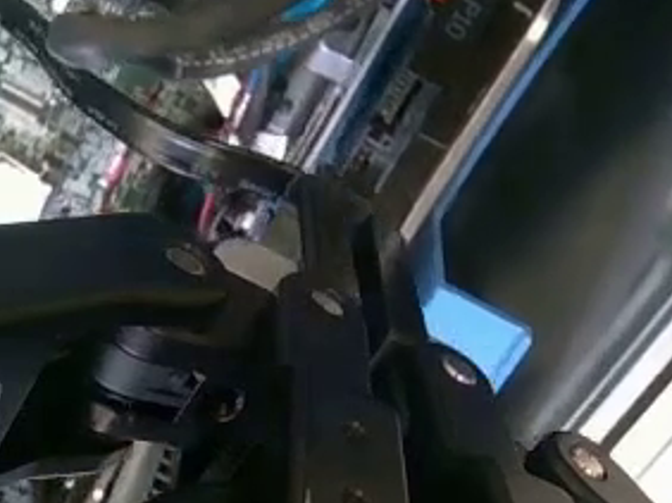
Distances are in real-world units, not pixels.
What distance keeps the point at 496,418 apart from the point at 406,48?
0.254 ft

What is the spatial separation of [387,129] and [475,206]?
13.9cm

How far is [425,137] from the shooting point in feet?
0.569

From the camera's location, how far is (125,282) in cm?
10.2

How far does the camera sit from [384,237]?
0.476ft

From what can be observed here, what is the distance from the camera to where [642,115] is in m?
0.234

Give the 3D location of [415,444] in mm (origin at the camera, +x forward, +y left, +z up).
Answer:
(111, -9, -23)

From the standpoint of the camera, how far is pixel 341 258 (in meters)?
0.132

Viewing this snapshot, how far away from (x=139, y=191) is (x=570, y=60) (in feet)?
0.474

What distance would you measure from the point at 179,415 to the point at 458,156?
84 millimetres

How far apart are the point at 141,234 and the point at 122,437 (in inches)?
0.96

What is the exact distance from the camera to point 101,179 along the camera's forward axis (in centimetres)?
31.8

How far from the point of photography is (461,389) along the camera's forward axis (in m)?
0.119

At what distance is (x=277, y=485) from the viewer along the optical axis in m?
0.085

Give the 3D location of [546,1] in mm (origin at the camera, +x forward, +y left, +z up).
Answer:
(165, -36, 43)

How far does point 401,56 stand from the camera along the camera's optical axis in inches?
6.65

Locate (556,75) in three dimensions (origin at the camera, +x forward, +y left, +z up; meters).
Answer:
(0.298, -0.068, 0.055)
